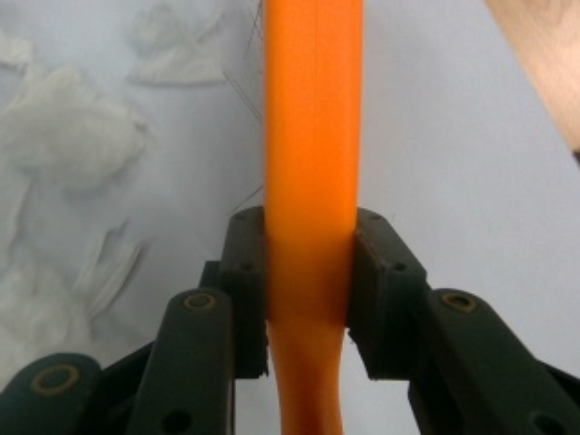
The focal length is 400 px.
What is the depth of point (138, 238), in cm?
16.4
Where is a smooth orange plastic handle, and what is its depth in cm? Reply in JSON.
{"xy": [310, 26], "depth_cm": 8.1}
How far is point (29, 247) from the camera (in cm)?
15.7
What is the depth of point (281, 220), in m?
0.09
